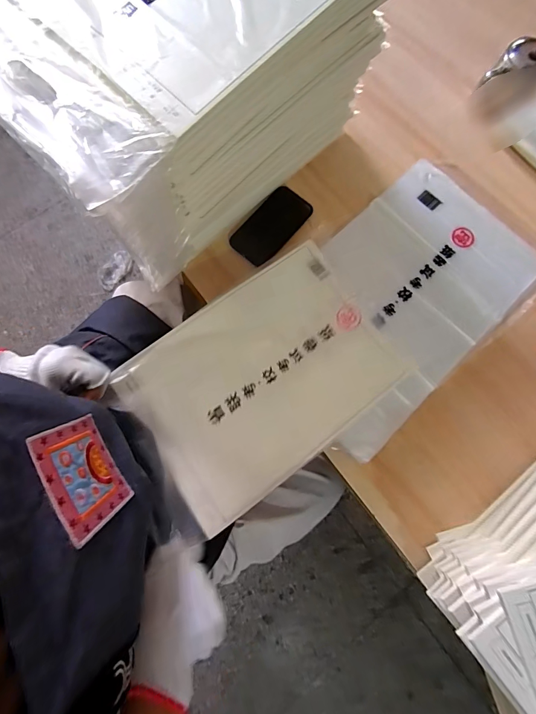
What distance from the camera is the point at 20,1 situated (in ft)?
0.848

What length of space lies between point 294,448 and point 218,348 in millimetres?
170

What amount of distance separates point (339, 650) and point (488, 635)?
1.093 meters

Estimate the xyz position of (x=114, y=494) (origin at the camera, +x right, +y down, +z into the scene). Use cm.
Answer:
(-12.9, 11.0, 29.4)

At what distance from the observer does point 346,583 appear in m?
1.340

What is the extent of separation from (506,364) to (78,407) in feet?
2.034

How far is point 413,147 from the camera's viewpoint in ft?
2.102

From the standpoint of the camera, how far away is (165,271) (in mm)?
521

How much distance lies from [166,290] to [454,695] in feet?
5.003

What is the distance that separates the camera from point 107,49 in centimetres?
26.3

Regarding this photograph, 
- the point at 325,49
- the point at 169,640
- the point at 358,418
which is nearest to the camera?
the point at 169,640

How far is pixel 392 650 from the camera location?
1.324 meters

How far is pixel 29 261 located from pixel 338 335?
1424 mm

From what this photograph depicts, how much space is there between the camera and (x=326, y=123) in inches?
21.64

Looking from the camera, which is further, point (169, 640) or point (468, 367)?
point (468, 367)

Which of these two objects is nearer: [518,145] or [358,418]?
[358,418]

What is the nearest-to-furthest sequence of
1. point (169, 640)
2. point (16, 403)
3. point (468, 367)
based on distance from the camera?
point (16, 403)
point (169, 640)
point (468, 367)

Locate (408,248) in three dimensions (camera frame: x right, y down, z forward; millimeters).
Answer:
(238, -194, 622)

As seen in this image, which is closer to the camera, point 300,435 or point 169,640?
point 169,640

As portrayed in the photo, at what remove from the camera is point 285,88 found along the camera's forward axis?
385 millimetres

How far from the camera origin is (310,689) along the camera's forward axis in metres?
1.289

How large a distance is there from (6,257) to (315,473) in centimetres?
151.3

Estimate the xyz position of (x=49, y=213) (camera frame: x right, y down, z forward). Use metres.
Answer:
(-0.963, -0.631, 1.367)
